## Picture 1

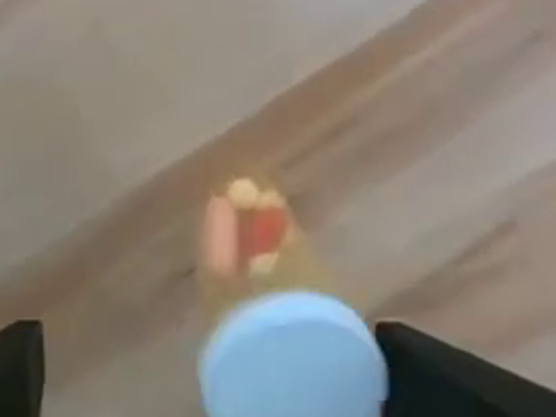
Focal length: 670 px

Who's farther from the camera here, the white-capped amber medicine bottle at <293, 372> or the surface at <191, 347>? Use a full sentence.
Comparing the white-capped amber medicine bottle at <293, 372> with the surface at <191, 347>, the object at greater depth is the surface at <191, 347>.
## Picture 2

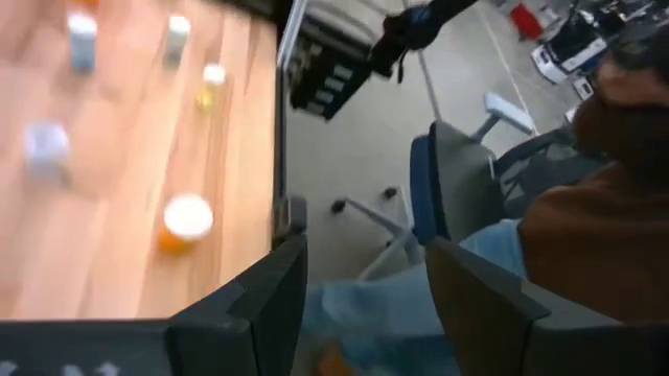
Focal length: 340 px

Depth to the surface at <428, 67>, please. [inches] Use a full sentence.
The camera is separated from the surface at <428, 67> by 113.4 in.
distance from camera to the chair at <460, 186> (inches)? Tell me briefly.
The camera depth at the chair at <460, 186> is 48.4 in.
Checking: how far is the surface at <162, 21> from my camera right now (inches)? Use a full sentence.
Along the camera's viewing axis, the surface at <162, 21> is 20.1 in out.
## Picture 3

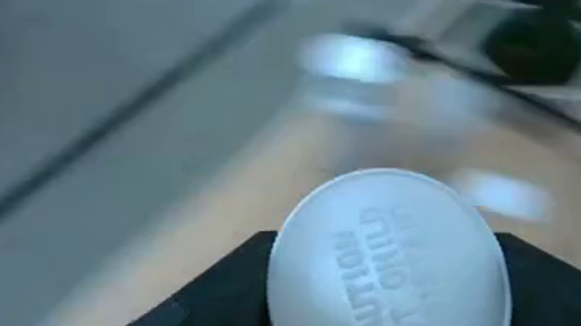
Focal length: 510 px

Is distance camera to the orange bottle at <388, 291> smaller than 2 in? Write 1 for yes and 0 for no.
0
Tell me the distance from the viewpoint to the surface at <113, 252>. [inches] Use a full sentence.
Seen from the camera, the surface at <113, 252> lies at a depth of 57.4 in.
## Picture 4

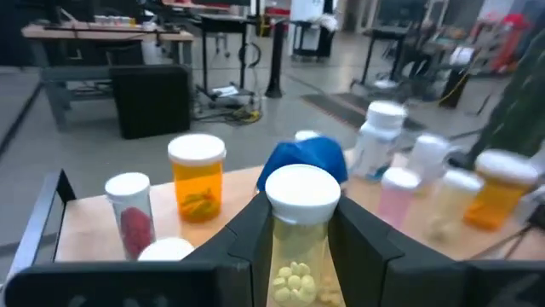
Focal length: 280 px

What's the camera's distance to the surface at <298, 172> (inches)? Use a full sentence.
The camera is separated from the surface at <298, 172> by 3.9 in.
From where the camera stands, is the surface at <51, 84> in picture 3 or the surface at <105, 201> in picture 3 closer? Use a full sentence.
Looking at the surface at <51, 84> in picture 3 and the surface at <105, 201> in picture 3, the camera sits closer to the surface at <105, 201> in picture 3.
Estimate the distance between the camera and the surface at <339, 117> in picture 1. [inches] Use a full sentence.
The surface at <339, 117> in picture 1 is at a depth of 5.8 in.
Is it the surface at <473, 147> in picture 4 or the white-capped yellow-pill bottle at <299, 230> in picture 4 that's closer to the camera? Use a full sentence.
Comparing how far the surface at <473, 147> in picture 4 and the white-capped yellow-pill bottle at <299, 230> in picture 4 are from the camera, the nearer is the white-capped yellow-pill bottle at <299, 230> in picture 4.
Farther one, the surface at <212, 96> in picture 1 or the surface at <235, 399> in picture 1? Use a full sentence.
Between the surface at <212, 96> in picture 1 and the surface at <235, 399> in picture 1, the one lying at greater depth is the surface at <212, 96> in picture 1.
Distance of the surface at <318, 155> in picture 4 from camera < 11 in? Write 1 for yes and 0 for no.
1
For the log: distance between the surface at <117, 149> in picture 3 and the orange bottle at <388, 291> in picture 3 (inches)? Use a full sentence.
The segment joining the surface at <117, 149> in picture 3 and the orange bottle at <388, 291> in picture 3 has a length of 67.3 in.
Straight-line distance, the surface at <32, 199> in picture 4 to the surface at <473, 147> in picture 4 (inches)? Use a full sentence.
The surface at <32, 199> in picture 4 and the surface at <473, 147> in picture 4 are 85.5 in apart.
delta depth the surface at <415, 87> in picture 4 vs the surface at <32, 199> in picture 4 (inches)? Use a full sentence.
From the camera, the surface at <415, 87> in picture 4 is more distant than the surface at <32, 199> in picture 4 by 92.5 in.
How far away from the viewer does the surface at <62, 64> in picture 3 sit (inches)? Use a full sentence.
From the lens, the surface at <62, 64> in picture 3 is about 78.7 in away.
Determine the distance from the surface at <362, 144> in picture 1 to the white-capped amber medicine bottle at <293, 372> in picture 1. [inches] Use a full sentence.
From the surface at <362, 144> in picture 1 to the white-capped amber medicine bottle at <293, 372> in picture 1 it is 2.7 in.
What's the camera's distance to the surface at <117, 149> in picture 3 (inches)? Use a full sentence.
The surface at <117, 149> in picture 3 appears at a camera distance of 66.9 in.
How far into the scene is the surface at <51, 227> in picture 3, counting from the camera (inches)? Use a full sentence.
The surface at <51, 227> in picture 3 lies at roughly 60.7 in from the camera.
